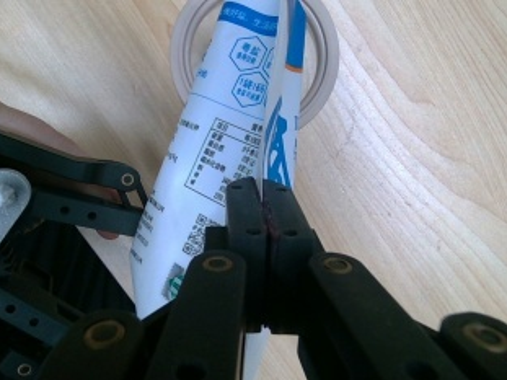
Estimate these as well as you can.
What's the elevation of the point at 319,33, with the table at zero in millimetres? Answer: about 91mm
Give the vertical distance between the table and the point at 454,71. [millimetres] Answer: about 0mm
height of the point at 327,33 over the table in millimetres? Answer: about 91mm
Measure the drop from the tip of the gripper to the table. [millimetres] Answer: about 149mm
